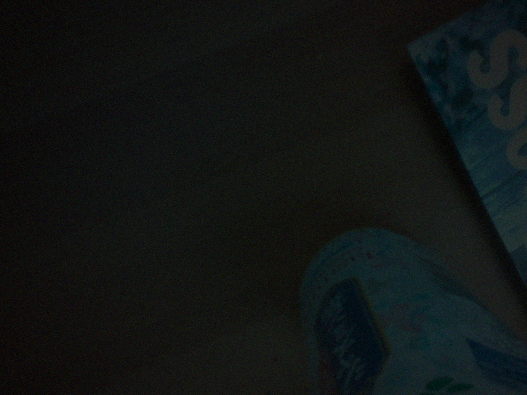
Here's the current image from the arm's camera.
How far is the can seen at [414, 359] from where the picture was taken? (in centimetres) I'd estimate 12.1 cm.
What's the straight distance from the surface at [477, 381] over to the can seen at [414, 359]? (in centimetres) Roughly 1.4 cm.
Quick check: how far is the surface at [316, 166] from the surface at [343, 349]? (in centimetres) Close to 9.9 cm.
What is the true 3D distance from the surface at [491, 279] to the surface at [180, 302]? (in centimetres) Straight line: 11.8 cm.
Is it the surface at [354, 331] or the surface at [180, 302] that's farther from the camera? Farther: the surface at [180, 302]
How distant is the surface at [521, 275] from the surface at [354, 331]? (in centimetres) That's roughly 10.7 cm.
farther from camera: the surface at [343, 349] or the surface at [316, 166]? The surface at [316, 166] is the more distant one.
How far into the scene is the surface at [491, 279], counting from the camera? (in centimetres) Roughly 23.9 cm from the viewpoint.
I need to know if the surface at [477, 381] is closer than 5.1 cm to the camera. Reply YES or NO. NO
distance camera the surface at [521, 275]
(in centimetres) About 22.6 cm from the camera.
